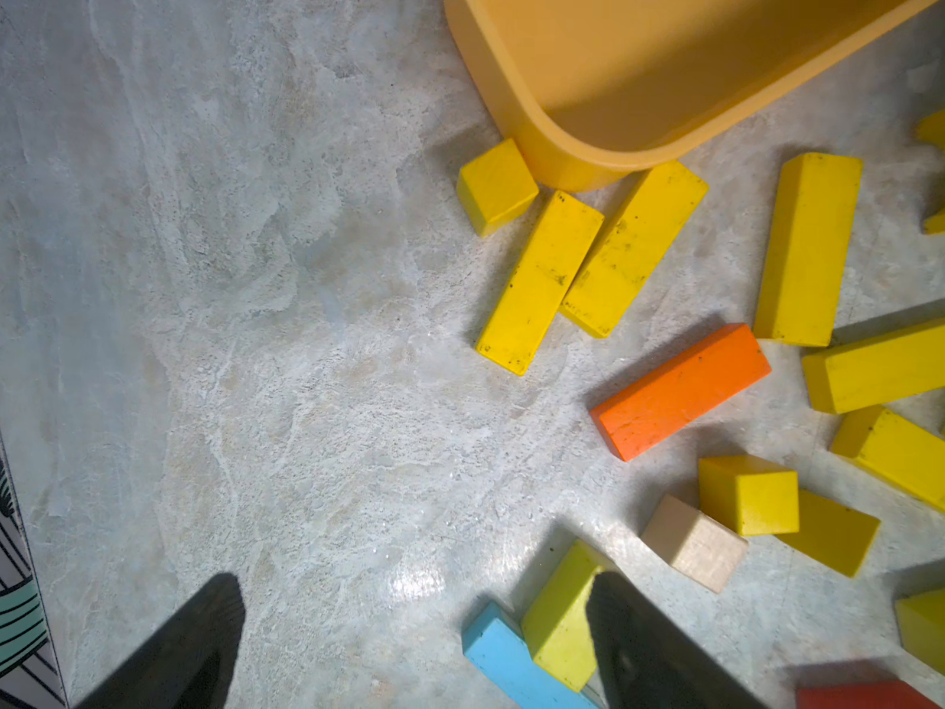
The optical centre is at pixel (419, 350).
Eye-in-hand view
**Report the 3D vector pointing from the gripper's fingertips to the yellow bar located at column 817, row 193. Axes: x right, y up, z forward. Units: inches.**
(8.1, 5.1, 4.2)

